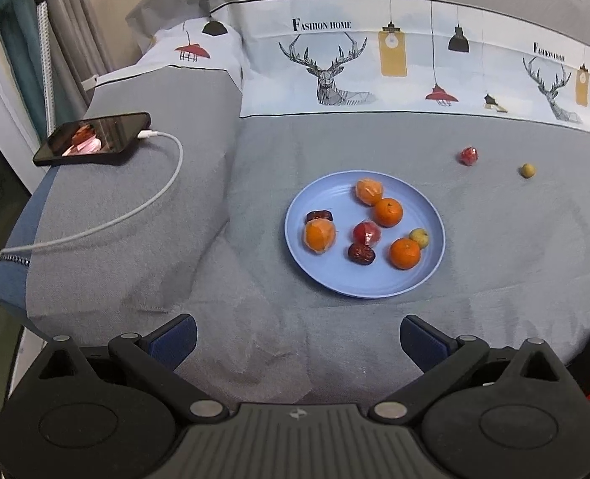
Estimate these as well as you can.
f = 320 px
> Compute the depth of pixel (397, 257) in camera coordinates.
341 mm.
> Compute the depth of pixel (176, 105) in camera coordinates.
361 mm.
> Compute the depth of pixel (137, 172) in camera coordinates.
276 mm.
